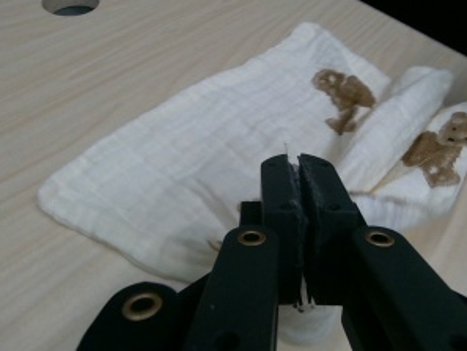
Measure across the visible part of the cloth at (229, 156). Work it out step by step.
True size ≈ 28.6 cm
Opposite edges: (40, 204), (443, 103)
Apparent size = √((443 − 40)² + (204 − 103)²) = 415 px
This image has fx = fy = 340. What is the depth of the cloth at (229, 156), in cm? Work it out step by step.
Distance from the camera = focal length × true size ÷ apparent size = 340 × 28.6 ÷ 415 = 23.4 cm
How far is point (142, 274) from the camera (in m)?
0.186
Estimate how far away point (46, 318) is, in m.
0.168
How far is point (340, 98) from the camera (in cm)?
29.3
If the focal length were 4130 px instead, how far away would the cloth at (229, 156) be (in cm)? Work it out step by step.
Distance from the camera = focal length × true size ÷ apparent size = 4130 × 28.6 ÷ 415 = 284.6 cm
